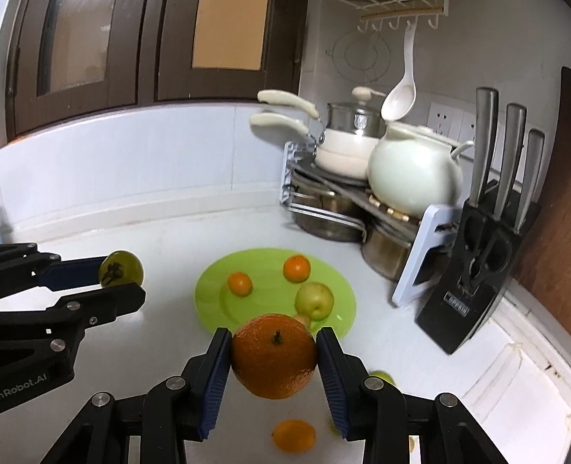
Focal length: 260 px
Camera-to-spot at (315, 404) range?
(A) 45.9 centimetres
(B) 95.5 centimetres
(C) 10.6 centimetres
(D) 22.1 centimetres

(D)

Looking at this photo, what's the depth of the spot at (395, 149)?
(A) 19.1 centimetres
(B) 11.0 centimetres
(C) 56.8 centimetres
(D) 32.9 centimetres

(D)

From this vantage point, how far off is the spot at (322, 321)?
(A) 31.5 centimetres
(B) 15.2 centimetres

(A)

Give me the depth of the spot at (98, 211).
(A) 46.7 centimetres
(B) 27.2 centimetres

(A)

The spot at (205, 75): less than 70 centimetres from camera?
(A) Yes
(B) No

(A)

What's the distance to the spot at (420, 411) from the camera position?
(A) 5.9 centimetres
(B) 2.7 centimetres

(A)

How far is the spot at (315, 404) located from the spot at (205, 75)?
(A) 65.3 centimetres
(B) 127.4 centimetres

(A)

